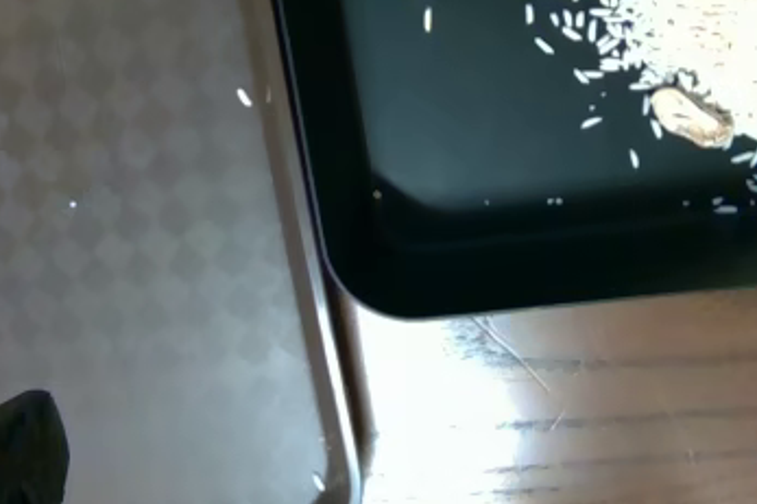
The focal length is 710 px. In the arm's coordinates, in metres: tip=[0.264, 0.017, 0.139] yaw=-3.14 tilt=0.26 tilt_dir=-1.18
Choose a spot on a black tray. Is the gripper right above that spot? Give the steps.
Black tray: pixel (428, 149)
Where the gripper would land: (446, 212)
Gap right in the image ≈ -0.006 m
Gap up in the image ≈ 0.022 m
Image right, in the arm's axes = (cos(yaw), sin(yaw)) = (cos(-3.14), sin(-3.14)) = (-1.000, -0.002)
Image up, in the arm's axes = (-sin(yaw), cos(yaw)) = (0.002, -1.000)
Move = gap right * image right + gap up * image up = -0.006 * (-1.000, -0.002) + 0.022 * (0.002, -1.000) = (0.006, -0.022) m
New position = tip + move = (0.264, 0.017) + (0.006, -0.022) = (0.270, -0.005) m
Length of the move = sqrt(0.006^2 + (-0.022)^2) = 0.023 m
Lined up (within 0.02 m)? 0.023 >= 0.02, so no
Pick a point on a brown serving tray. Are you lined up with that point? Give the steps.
Brown serving tray: pixel (35, 282)
Where the gripper would land: (446, 212)
Gap right in the image ≈ -0.155 m
Gap up in the image ≈ -0.033 m
Image right, in the arm's axes = (cos(yaw), sin(yaw)) = (cos(-3.14), sin(-3.14)) = (-1.000, -0.002)
Image up, in the arm's axes = (-sin(yaw), cos(yaw)) = (0.002, -1.000)
Move = gap right * image right + gap up * image up = -0.155 * (-1.000, -0.002) + (-0.033) * (0.002, -1.000) = (0.155, 0.033) m
New position = tip + move = (0.264, 0.017) + (0.155, 0.033) = (0.419, 0.050) m
Length of the move = sqrt(0.155^2 + 0.033^2) = 0.158 m
Lined up (within 0.02 m)? 0.158 >= 0.02, so no
